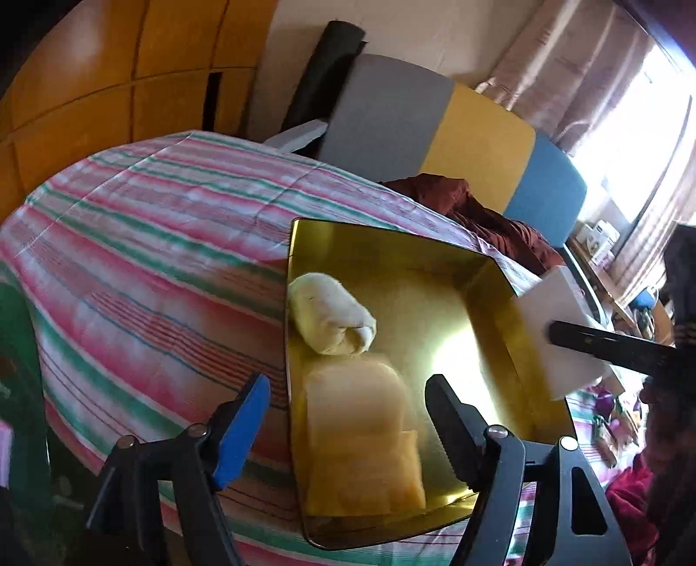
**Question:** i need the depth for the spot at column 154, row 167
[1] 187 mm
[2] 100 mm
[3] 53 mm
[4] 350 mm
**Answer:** [4]

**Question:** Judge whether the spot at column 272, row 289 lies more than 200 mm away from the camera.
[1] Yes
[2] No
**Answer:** [1]

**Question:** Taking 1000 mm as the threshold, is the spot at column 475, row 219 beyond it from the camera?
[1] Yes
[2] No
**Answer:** [2]

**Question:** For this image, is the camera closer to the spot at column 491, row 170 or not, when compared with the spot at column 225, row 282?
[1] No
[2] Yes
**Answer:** [1]

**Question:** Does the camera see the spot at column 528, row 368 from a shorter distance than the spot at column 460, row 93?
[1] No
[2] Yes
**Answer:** [2]

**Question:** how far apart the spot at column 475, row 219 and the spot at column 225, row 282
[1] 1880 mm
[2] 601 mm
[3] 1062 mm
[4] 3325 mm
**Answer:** [2]

